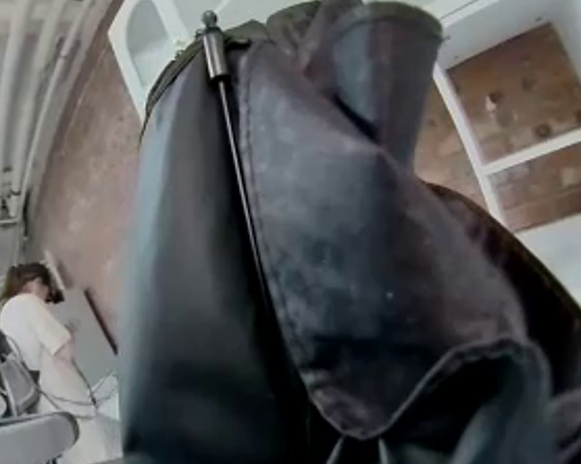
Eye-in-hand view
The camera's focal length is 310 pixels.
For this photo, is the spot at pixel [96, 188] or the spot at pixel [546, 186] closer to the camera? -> the spot at pixel [546, 186]
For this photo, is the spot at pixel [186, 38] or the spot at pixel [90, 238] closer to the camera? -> the spot at pixel [186, 38]
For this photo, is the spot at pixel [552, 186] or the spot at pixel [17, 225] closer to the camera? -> the spot at pixel [552, 186]
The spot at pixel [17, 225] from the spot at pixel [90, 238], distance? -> 170.8cm
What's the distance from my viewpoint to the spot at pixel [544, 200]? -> 65.7cm
